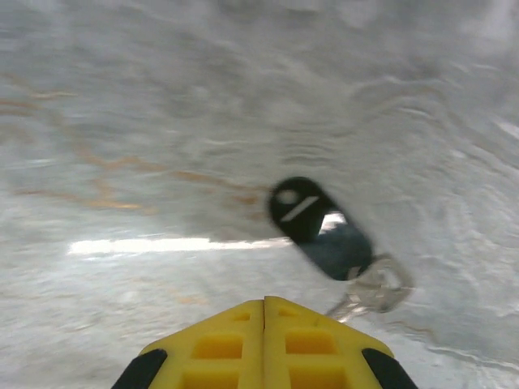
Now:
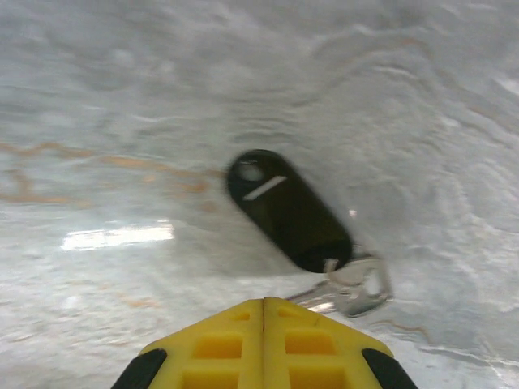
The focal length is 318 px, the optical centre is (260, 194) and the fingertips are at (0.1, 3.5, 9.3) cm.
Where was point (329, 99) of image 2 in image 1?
[363, 132]
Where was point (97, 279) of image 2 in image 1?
[154, 276]
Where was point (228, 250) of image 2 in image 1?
[269, 254]
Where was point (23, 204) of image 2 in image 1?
[100, 209]
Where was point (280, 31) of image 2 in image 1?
[328, 77]
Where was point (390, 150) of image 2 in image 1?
[409, 175]
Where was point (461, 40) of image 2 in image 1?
[469, 90]
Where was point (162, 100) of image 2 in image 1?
[228, 128]
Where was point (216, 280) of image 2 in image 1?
[256, 281]
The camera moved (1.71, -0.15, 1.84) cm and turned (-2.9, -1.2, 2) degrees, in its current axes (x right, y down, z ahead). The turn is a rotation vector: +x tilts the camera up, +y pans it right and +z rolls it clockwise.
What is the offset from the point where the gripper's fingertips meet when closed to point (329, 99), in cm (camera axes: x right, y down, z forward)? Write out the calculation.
In image 1: (363, 132)
Lens distortion: small
Without the rotation = (363, 132) rotated by (2.9, 1.2, -2) degrees = (369, 111)
Parallax in x = 369 - 329 = 40 px
Pixels from centre = 369 - 260 = 109 px
Depth = (focal length * move right - pixels from centre * move ahead) / parallax = (318 * 1.71 - 109 * 1.84) / 40 = (543.78 - 200.56) / 40 = 343.22 / 40 = 8.6 cm
Right of the camera = (x - centre x) * depth / focal length = (329 - 260) * 8.6 / 318 = 1.9 cm
Down from the camera = (y - centre y) * depth / focal length = (99 - 194) * 8.6 / 318 = -2.6 cm
Offset = (right, down, depth) - fingertips = (1.9, -2.6, 8.6) - (0.1, 3.5, 9.3) = (1.8, -6.1, -0.7) cm
Is that point where the fingertips would close? no
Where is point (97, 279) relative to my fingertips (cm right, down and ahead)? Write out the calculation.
In image 1: (154, 276)
Lens distortion: small
Without the rotation = (154, 276) rotated by (2.9, 1.2, -2) degrees = (165, 262)
Parallax in x = 165 - 97 = 68 px
Pixels from centre = 165 - 260 = -95 px
Depth = (focal length * move right - pixels from centre * move ahead) / parallax = (318 * 1.71 - (-95) * 1.84) / 68 = (543.78 - (-174.8)) / 68 = 718.58 / 68 = 10.6 cm
Right of the camera = (x - centre x) * depth / focal length = (97 - 260) * 10.6 / 318 = -5.4 cm
Down from the camera = (y - centre y) * depth / focal length = (279 - 194) * 10.6 / 318 = 2.8 cm
Offset = (right, down, depth) - fingertips = (-5.4, 2.8, 10.6) - (0.1, 3.5, 9.3) = (-5.5, -0.7, 1.3) cm
Is that point where the fingertips would close? no
